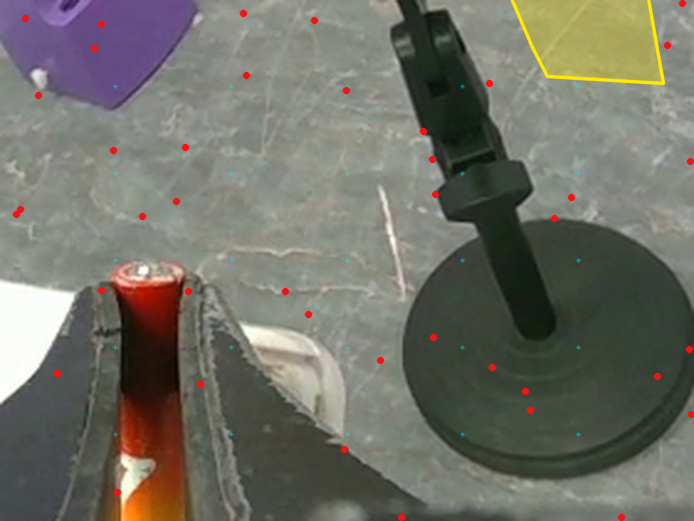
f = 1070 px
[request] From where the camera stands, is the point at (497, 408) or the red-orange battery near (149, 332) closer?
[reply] The red-orange battery near (149, 332)
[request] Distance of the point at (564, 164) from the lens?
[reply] 514 mm
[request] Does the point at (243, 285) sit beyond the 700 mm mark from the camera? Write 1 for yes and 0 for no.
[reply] 0
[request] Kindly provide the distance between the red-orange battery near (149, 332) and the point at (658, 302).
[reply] 339 mm
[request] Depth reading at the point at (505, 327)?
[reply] 453 mm
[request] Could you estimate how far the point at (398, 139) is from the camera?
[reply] 552 mm
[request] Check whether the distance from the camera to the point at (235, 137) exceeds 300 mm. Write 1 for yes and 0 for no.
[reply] 1
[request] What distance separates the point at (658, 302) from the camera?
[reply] 442 mm
